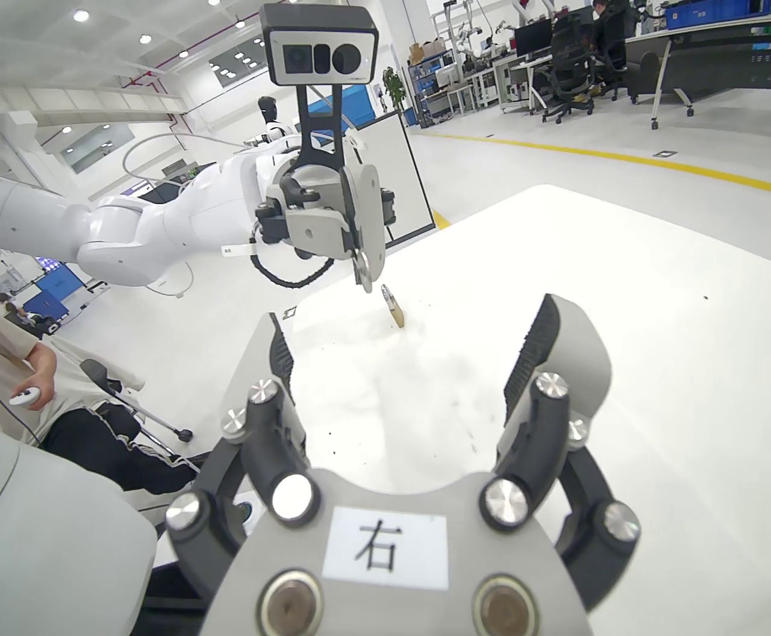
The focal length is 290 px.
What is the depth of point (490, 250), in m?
0.493
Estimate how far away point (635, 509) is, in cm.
18.1
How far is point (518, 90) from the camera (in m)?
4.301
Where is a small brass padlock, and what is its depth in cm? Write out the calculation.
Pixel: (393, 309)
Edge pixels: (381, 286), (404, 325)
Size in pixels = √((404 - 381)² + (325 - 286)²) = 45 px
True size ≈ 7.0 cm
Distance from the camera = focal length · true size / size in pixels = 290 · 7.0 / 45 = 45.1 cm
